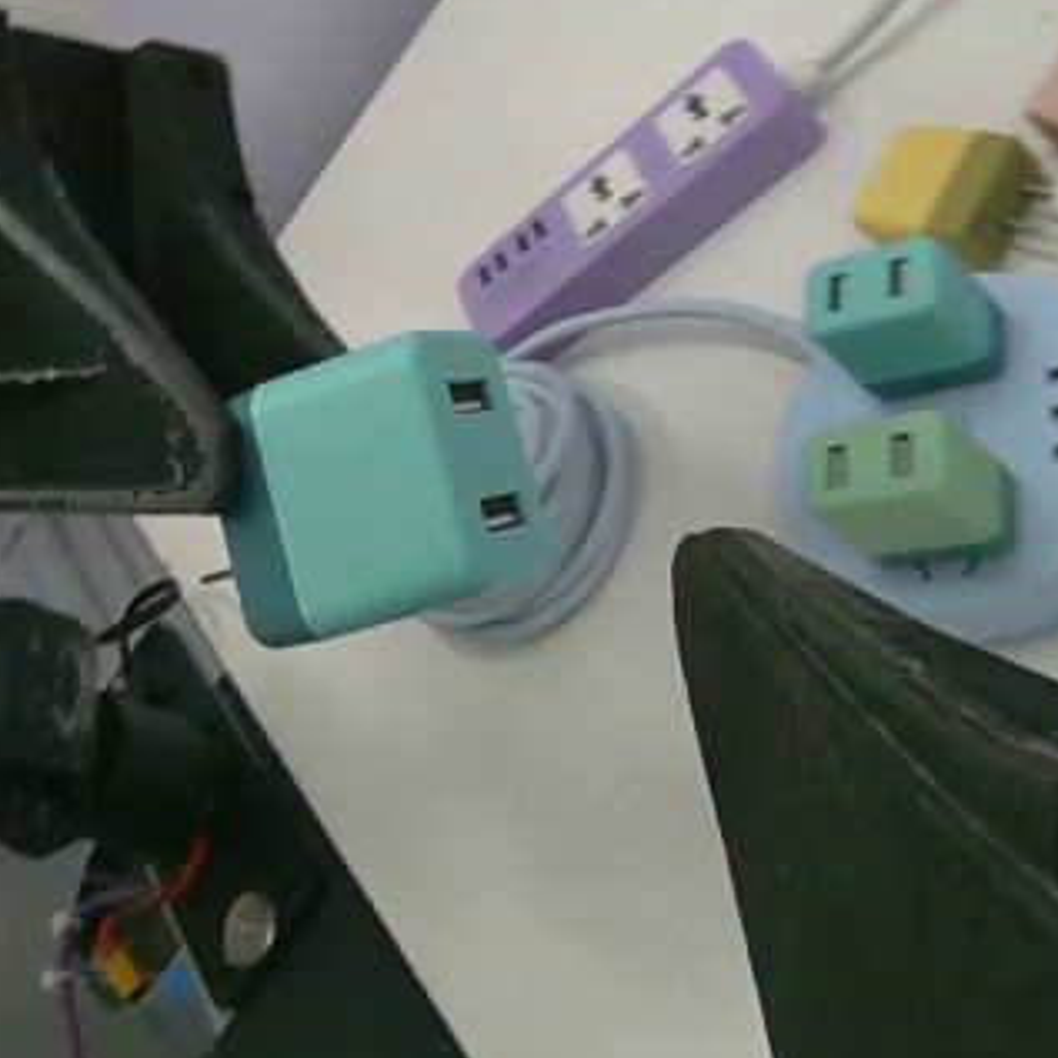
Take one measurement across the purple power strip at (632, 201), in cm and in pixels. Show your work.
True size ≈ 5.2 cm
Opposite edges: (596, 159), (678, 255)
Size in the image = sqrt((678 - 596)^2 + (255 - 159)^2) = 126 px
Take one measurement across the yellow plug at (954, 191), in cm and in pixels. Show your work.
True size ≈ 4.8 cm
Opposite edges: (876, 169), (1027, 212)
Size in the image = sqrt((1027 - 876)^2 + (212 - 169)^2) = 157 px
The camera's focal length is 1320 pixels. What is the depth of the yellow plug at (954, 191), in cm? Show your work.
Depth = focal length * true size / size in the image = 1320 * 4.8 / 157 = 40.4 cm
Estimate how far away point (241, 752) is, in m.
0.580
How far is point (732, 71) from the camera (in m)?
0.505
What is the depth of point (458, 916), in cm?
46.5
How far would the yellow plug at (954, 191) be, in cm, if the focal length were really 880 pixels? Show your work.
Depth = focal length * true size / size in the image = 880 * 4.8 / 157 = 26.9 cm
